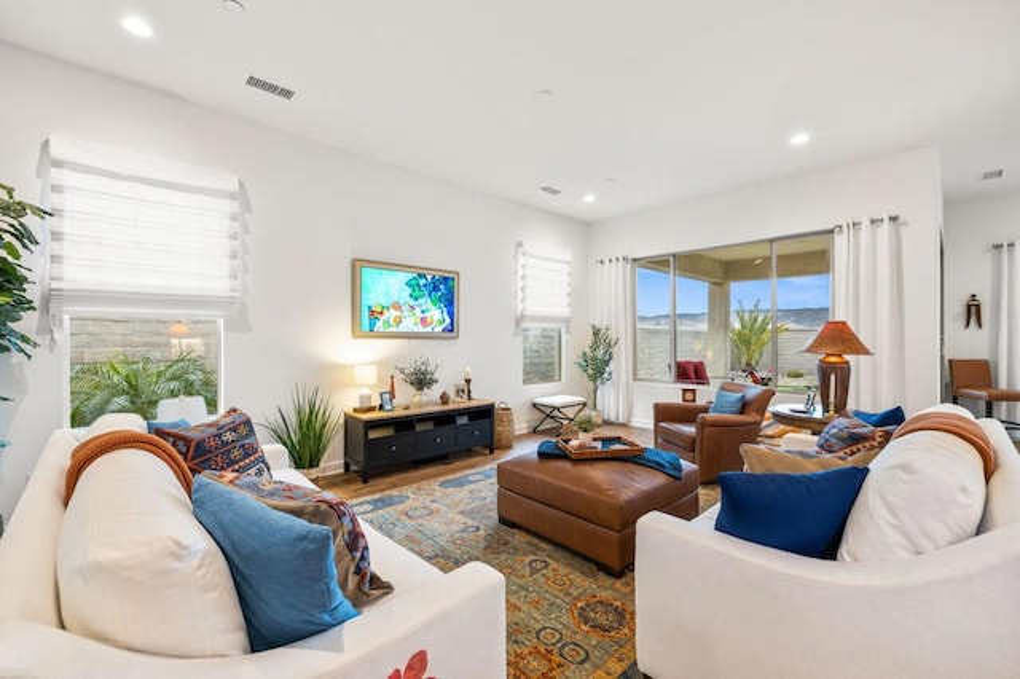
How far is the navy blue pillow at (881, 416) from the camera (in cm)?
227.0
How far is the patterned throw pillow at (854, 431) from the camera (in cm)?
192.8
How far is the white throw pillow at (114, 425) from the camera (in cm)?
184.1
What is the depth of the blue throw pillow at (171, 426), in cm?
211.9
